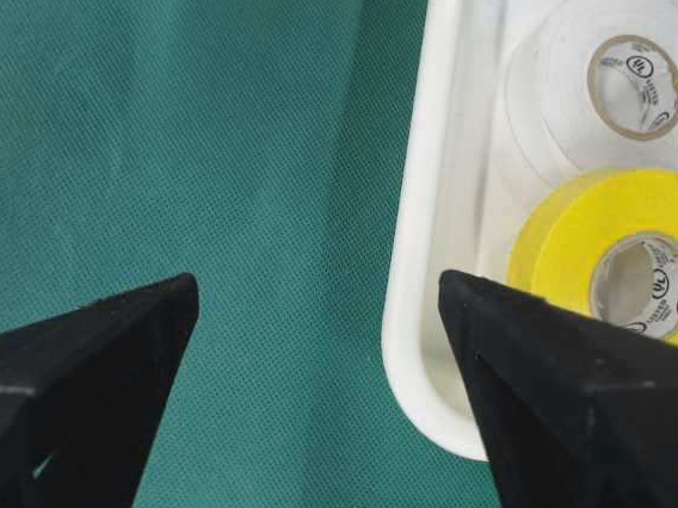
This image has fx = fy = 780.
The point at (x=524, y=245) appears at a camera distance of twenty-four centimetres.
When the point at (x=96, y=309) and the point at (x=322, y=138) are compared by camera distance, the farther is the point at (x=322, y=138).
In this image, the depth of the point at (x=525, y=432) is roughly twelve centimetres.
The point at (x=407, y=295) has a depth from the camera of twenty-one centimetres.
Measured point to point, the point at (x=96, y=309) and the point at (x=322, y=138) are fourteen centimetres apart.
